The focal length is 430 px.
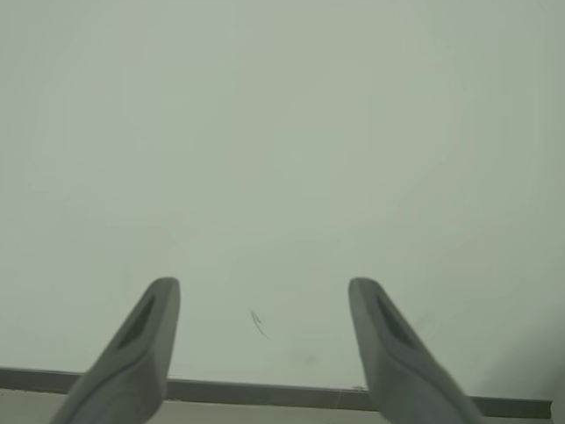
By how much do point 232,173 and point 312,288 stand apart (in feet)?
0.70

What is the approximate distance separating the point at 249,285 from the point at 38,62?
15.16 inches

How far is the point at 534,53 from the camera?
49.2 centimetres

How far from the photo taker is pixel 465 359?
2.324 ft

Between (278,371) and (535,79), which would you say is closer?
(535,79)

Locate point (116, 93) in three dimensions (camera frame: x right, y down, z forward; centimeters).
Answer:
(-19.1, -13.6, 49.1)

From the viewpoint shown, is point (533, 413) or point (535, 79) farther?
point (533, 413)

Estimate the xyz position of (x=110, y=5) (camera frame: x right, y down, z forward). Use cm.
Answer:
(-18.1, -21.7, 45.0)

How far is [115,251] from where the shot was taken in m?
0.58

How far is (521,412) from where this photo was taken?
75.3cm

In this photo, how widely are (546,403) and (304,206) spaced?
0.60 m

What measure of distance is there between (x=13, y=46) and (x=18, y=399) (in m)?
0.49

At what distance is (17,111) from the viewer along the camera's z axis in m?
0.49

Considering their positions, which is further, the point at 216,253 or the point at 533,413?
the point at 533,413

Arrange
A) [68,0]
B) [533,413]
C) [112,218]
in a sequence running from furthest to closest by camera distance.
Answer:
[533,413]
[112,218]
[68,0]

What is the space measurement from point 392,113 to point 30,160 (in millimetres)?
446

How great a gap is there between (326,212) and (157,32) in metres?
0.30

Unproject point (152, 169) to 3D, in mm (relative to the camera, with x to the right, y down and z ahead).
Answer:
(-163, -52, 534)

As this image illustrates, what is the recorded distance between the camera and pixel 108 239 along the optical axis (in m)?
0.58

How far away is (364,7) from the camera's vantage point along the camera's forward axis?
1.523ft

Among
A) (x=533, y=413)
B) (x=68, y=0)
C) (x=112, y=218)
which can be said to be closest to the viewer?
(x=68, y=0)

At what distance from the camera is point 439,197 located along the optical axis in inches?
22.38

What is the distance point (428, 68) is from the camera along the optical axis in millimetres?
496
